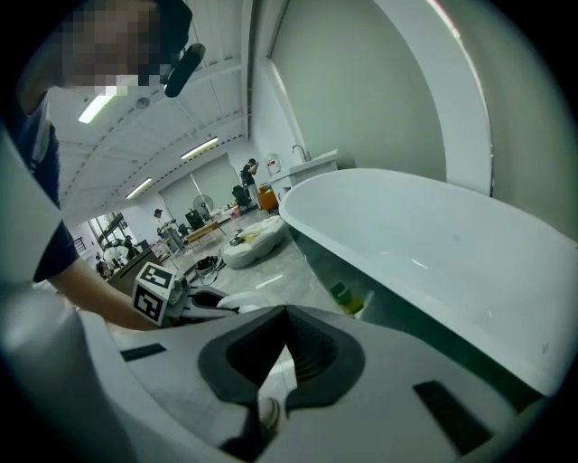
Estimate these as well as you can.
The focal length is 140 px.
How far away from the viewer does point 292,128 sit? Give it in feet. Looks like 4.9ft.
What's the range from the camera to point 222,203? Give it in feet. Its depth is about 15.6ft.
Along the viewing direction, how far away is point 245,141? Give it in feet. 13.2ft.
